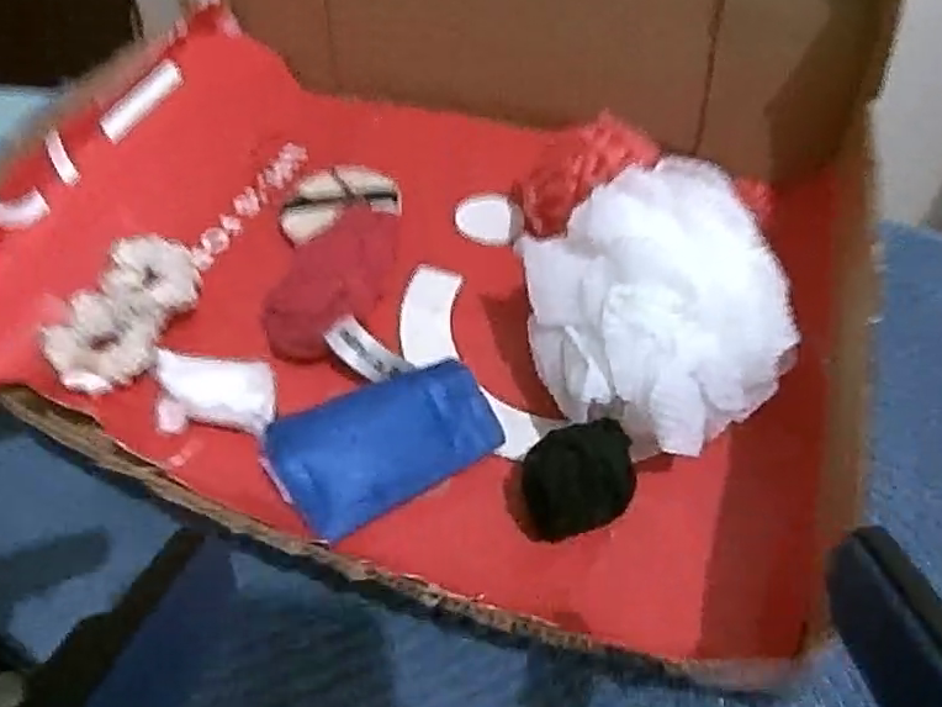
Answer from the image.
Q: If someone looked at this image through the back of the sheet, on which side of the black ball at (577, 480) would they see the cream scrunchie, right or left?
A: right
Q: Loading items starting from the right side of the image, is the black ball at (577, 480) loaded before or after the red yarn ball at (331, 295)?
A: before
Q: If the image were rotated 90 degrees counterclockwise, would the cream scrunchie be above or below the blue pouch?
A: below
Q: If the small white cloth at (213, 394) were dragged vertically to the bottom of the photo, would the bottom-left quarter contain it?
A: yes
